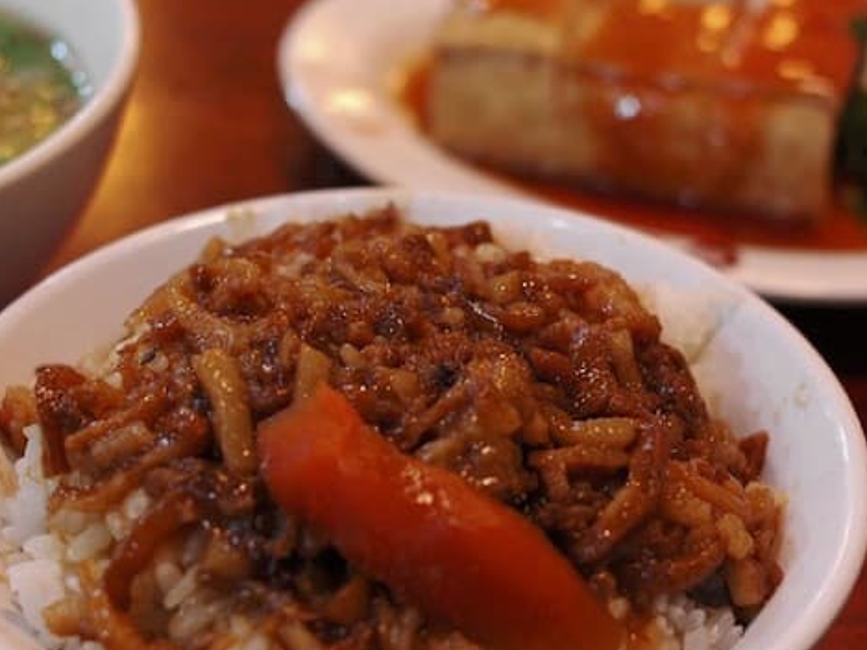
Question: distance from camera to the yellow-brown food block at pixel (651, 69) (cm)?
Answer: 43.1 cm

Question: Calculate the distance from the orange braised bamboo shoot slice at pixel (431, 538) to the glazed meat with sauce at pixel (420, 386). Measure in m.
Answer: 0.026 m

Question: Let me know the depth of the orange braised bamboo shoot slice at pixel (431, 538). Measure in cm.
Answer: 22.5 cm

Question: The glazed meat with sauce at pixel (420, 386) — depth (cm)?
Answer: 24.5 cm

